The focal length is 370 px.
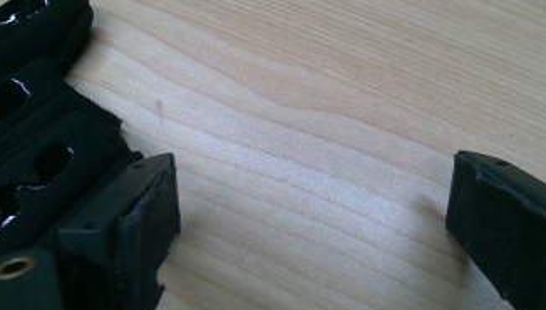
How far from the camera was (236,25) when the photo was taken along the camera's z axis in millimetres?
142

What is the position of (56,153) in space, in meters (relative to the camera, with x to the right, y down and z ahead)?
(-0.061, -0.001, 0.104)

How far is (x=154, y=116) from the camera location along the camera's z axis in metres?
0.122

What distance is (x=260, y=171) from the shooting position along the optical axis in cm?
11.1

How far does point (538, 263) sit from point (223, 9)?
0.133 metres

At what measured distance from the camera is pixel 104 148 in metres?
0.106

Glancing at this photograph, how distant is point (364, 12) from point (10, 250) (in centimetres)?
14.1

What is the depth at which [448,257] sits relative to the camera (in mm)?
98

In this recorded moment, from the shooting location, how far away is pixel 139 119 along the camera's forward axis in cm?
12.2

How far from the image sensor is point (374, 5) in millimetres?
147

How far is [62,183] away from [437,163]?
0.109 meters

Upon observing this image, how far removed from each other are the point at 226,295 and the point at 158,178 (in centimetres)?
3.7

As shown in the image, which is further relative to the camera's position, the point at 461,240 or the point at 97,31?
the point at 97,31

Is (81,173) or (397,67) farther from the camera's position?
(397,67)

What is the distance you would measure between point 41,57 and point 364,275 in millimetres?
121

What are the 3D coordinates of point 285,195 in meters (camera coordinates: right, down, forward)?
(0.004, 0.012, 0.108)

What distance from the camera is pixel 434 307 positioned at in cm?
9.2

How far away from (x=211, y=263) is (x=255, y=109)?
0.052 m

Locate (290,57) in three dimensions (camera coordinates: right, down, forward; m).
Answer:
(0.007, -0.036, 0.134)

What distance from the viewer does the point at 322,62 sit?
0.132 m

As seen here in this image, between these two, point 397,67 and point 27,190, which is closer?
point 27,190
